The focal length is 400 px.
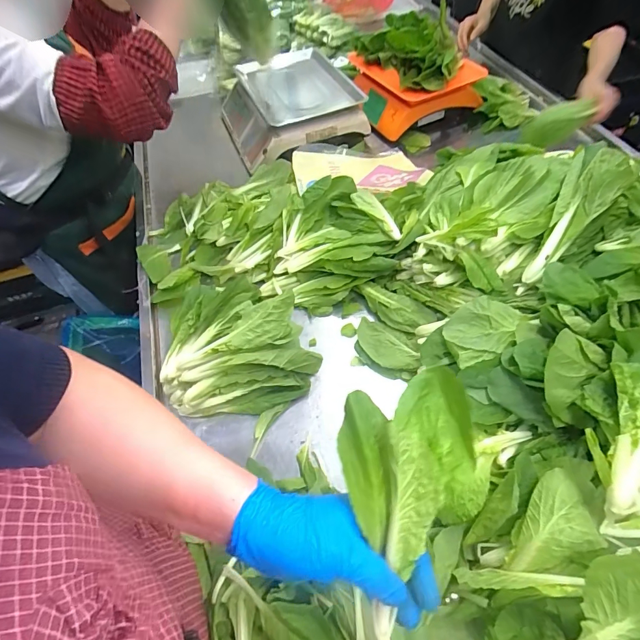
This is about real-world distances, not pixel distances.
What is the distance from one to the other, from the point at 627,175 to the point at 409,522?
1.802ft

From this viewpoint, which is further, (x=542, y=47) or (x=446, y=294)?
(x=542, y=47)

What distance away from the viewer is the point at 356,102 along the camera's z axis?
0.887 metres

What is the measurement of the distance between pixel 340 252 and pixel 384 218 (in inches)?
3.76

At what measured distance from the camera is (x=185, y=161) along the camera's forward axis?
1.240 meters

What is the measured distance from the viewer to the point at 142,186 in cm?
89.3

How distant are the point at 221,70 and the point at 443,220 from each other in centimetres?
98.2

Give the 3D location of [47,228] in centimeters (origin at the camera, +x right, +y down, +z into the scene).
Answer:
(-55.5, -18.6, 80.5)

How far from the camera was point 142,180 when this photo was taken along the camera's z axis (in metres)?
0.899

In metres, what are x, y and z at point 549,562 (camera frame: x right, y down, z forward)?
(0.227, 0.240, 0.391)

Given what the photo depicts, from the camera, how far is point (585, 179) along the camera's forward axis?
536mm

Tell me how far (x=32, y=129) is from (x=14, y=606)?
27.03 inches

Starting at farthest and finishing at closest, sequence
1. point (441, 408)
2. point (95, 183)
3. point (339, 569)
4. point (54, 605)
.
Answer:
point (95, 183) → point (441, 408) → point (339, 569) → point (54, 605)

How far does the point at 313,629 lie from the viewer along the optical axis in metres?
0.389

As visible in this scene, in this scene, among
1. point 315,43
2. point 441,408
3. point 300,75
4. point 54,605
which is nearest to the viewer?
point 54,605

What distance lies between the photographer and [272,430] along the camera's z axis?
0.584 meters

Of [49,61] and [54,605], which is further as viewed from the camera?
[49,61]

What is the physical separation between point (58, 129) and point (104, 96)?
0.341 feet

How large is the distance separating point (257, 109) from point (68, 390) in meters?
0.905

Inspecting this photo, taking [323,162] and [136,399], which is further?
[323,162]

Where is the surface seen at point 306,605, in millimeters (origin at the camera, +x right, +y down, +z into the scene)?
(-14, 288, 399)

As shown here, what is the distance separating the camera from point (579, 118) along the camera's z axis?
806 mm

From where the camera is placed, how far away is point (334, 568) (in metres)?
0.273
